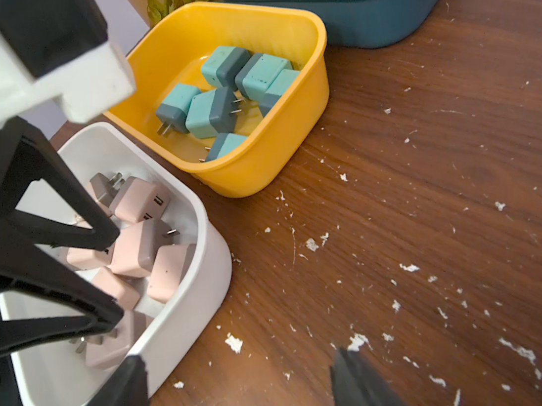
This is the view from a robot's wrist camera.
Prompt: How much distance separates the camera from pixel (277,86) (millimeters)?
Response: Roughly 310 mm

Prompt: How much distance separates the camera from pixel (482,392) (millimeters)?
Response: Roughly 188 mm

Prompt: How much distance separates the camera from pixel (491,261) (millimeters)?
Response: Roughly 216 mm

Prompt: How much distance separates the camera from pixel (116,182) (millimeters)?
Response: Roughly 362 mm

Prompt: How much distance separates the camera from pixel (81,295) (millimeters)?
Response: Roughly 140 mm

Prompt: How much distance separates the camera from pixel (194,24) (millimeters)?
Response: Roughly 379 mm

